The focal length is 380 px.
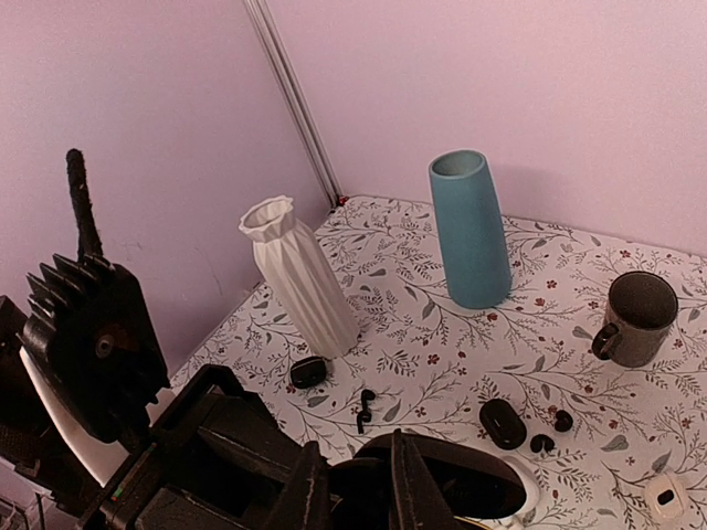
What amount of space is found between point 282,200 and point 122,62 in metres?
0.407

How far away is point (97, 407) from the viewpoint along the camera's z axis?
82 mm

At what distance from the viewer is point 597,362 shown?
39.4cm

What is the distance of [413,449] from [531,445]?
1.184 ft

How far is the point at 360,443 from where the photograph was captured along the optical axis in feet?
1.406

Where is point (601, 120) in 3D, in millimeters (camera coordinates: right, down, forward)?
(350, -201, 430)

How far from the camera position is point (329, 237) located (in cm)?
78.6

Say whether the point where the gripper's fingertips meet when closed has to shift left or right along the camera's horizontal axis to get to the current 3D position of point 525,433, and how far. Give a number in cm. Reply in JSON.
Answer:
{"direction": "right", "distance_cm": 18.6}

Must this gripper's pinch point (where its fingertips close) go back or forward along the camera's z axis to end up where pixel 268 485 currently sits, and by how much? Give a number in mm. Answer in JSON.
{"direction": "forward", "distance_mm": 30}

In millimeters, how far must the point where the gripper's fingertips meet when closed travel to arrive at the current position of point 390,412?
384

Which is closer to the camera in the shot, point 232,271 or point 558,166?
point 558,166

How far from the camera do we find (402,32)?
53.1 cm

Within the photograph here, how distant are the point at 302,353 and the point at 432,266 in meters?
0.256

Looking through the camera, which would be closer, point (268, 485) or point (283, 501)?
point (283, 501)

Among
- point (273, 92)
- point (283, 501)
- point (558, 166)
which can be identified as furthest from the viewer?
point (273, 92)

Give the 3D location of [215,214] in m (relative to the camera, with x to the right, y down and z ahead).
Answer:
(-0.274, -0.095, 0.708)

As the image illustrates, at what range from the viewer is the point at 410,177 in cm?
74.9

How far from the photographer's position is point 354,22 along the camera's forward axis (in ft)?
1.861

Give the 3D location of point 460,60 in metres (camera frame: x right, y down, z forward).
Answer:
(0.163, -0.312, 0.509)

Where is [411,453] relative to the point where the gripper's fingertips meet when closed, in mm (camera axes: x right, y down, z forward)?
(12, -8, -14)

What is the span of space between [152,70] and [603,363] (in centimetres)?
82.3

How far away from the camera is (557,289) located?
49.9cm

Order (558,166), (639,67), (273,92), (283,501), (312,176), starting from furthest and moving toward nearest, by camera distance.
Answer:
1. (312,176)
2. (273,92)
3. (558,166)
4. (639,67)
5. (283,501)

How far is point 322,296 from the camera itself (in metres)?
0.473

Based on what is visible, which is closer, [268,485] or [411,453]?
[411,453]

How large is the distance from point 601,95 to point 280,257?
480 mm

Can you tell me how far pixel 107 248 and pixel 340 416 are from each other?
0.471 meters
